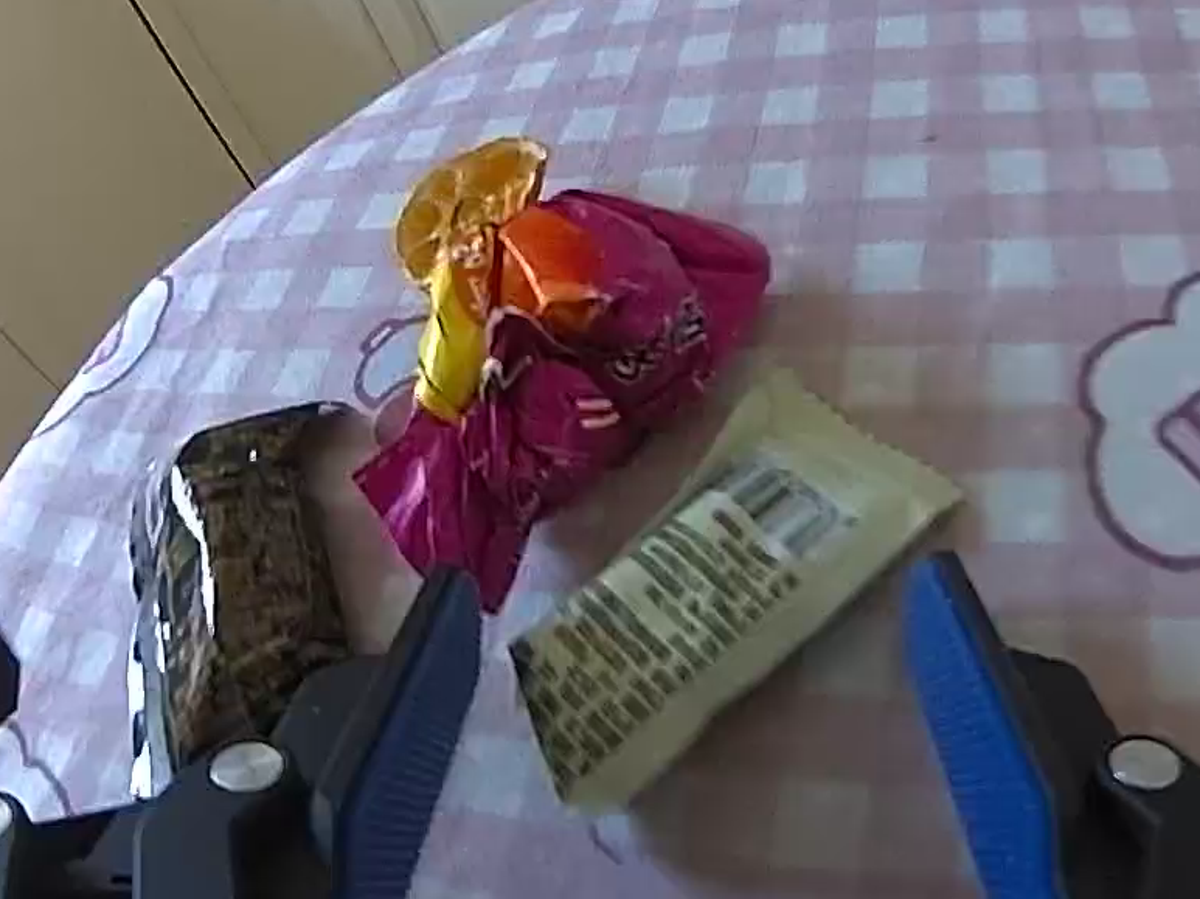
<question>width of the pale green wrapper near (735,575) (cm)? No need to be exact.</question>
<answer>3 cm.</answer>
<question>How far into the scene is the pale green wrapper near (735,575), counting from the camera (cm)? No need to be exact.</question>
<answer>13 cm.</answer>
